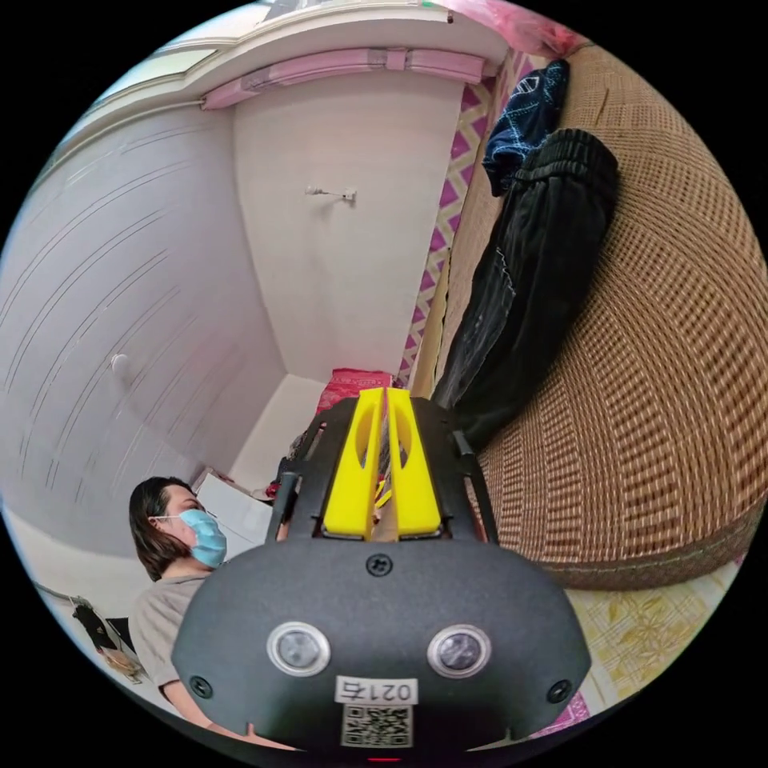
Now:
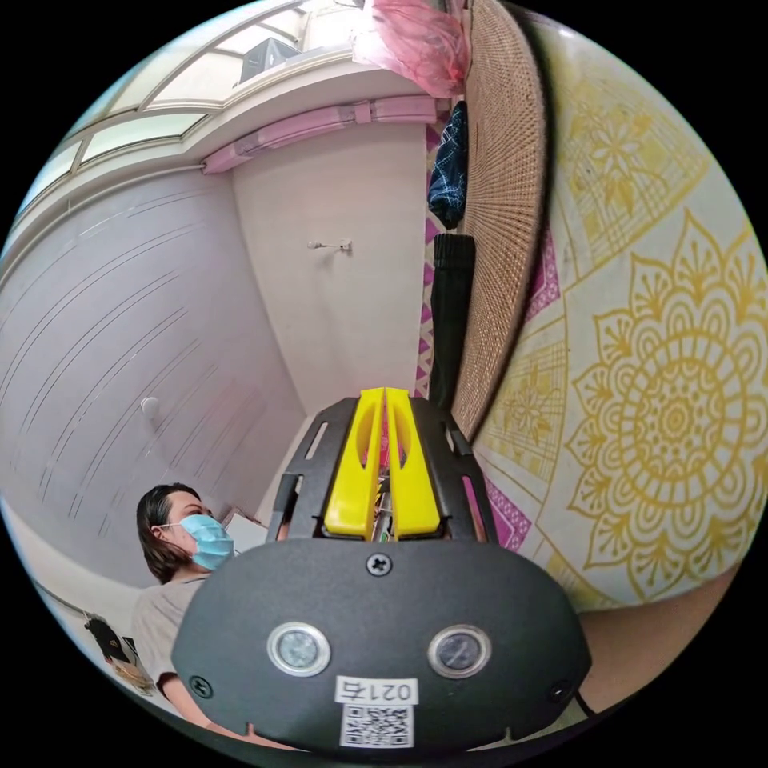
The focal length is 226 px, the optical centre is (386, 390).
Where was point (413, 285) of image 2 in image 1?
[417, 248]
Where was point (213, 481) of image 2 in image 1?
[186, 439]
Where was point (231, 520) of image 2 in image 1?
[204, 480]
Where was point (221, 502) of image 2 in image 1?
[194, 461]
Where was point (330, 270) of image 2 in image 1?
[327, 220]
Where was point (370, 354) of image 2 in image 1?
[360, 315]
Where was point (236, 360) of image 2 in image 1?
[215, 311]
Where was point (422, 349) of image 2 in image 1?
[416, 318]
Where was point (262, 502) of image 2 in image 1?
[236, 461]
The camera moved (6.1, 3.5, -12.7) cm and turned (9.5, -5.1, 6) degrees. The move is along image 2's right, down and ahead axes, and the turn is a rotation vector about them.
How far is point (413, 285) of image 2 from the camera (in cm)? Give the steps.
In image 1: (417, 248)
Lens distortion: too large to triangulate
Estimated depth ≈ 189.3 cm
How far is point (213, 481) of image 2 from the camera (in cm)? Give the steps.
In image 1: (186, 439)
Lens distortion: too large to triangulate
Estimated depth ≈ 201.3 cm
